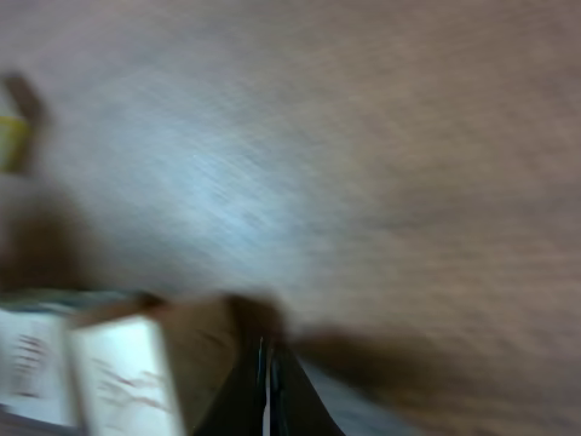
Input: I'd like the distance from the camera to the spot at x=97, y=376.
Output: About 9.3 cm.
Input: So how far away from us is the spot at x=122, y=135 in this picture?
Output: The spot at x=122, y=135 sits about 12.9 cm away.
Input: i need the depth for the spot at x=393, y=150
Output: Looks like 9.2 cm.
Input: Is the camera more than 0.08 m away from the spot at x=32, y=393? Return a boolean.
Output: true
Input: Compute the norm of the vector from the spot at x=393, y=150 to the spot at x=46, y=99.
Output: It comes to 13.3 cm.
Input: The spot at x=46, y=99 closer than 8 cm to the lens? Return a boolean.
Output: false
